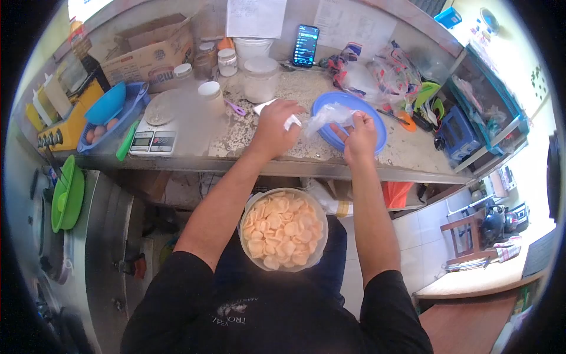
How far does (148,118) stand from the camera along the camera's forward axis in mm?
374

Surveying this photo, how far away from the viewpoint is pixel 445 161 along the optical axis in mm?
510

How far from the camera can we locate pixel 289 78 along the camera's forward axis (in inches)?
21.32

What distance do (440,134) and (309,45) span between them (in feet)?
2.157

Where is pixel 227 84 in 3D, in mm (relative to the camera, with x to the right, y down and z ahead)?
(-173, -283, 495)

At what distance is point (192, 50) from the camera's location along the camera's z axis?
468mm

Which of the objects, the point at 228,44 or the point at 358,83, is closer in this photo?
the point at 228,44

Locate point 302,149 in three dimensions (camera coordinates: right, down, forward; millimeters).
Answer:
(45, -63, 426)

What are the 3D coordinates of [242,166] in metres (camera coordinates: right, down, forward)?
(-0.078, -0.019, 0.343)

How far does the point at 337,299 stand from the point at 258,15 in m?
0.890

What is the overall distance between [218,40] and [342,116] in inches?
20.06

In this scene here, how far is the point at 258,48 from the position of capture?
1.474ft

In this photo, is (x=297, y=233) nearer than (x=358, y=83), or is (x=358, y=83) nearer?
(x=297, y=233)

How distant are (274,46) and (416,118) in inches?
24.34

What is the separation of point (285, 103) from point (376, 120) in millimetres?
307

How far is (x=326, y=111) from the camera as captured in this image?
0.348m

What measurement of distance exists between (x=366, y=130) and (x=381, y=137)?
18.7 centimetres

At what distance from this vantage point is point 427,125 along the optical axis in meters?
0.569

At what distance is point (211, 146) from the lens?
1.304ft

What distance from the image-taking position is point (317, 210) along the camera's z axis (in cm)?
52.4
